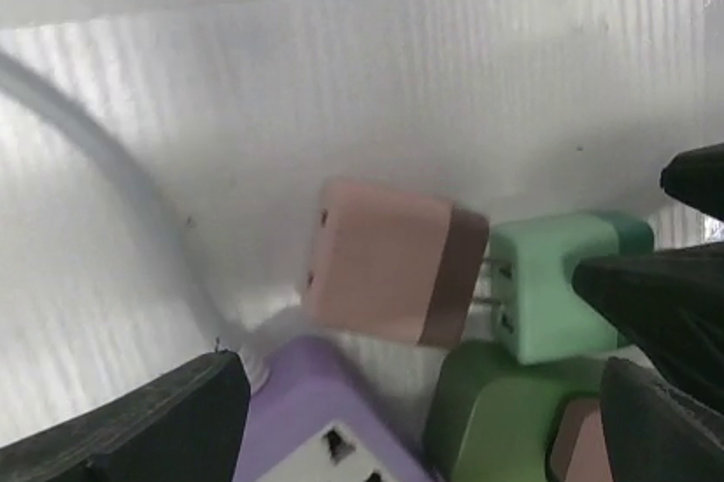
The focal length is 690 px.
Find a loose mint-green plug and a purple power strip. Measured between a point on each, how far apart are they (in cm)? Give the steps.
Loose mint-green plug: at (561, 284), depth ≈ 20.1 cm
Purple power strip: at (330, 472), depth ≈ 19.6 cm
Difference in the image plane ≈ 8.6 cm
Depth difference = 20.1 - 19.6 = 0.5 cm
Straight-line distance = √(difference in the image plane² + depth difference²) = √(8.6² + 0.5²) = 8.6 cm
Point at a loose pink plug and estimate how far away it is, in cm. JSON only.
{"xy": [395, 260], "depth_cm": 18.7}
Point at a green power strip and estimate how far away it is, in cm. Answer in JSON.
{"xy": [507, 421], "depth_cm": 21.0}
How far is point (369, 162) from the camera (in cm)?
20.3
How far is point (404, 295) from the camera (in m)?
0.190
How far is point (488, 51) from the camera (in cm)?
20.4
